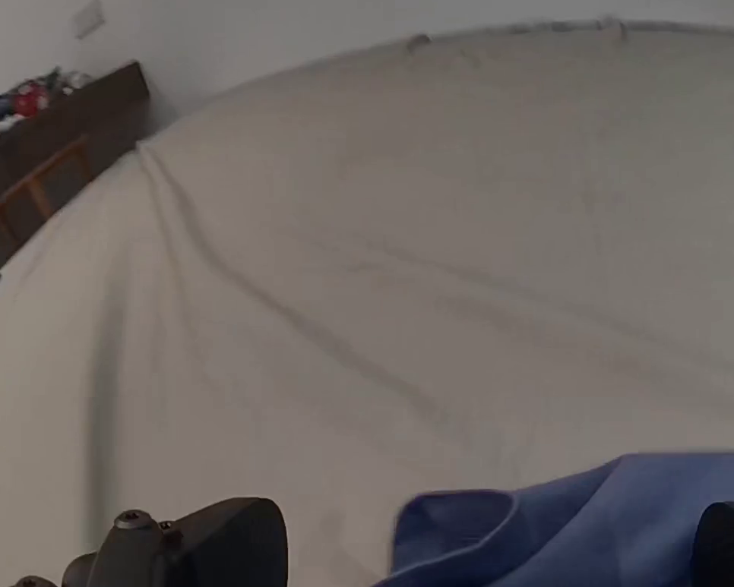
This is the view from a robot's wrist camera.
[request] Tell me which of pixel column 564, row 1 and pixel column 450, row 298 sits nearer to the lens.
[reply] I'd say pixel column 450, row 298.
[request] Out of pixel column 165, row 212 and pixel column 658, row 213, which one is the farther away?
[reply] It would be pixel column 165, row 212.
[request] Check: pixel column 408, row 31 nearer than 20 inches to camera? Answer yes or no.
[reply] no
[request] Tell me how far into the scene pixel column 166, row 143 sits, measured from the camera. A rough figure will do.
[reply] 33 inches.
